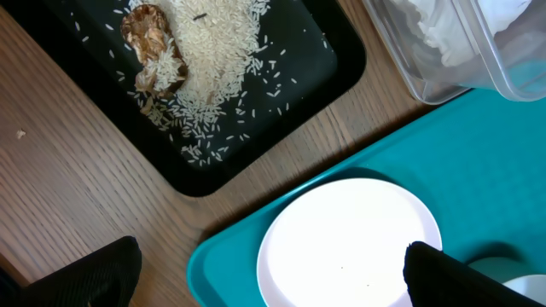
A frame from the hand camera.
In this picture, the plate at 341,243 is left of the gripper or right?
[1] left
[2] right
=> 2
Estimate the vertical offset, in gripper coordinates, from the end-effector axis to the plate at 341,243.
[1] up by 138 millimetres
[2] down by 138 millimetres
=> 2
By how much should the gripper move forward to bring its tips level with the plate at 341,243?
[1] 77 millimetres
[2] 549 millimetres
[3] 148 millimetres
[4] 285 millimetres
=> 3
